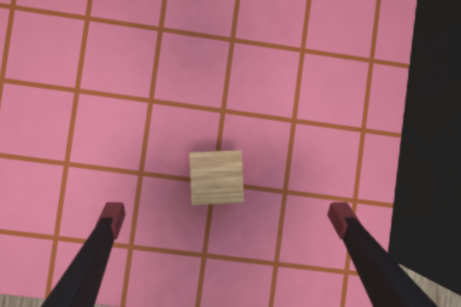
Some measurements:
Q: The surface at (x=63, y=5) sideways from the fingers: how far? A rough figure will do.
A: Roughly 123 millimetres left.
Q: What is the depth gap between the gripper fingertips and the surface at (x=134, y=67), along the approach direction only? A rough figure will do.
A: Still 135 millimetres.
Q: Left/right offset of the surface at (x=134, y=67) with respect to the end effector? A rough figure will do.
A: 67 millimetres left, approximately.
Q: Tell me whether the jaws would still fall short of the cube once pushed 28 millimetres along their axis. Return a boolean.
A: True
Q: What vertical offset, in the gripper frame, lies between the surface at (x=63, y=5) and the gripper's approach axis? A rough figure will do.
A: A correction of 74 millimetres up.
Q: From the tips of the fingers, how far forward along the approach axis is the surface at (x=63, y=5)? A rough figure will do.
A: Approx. 159 millimetres.
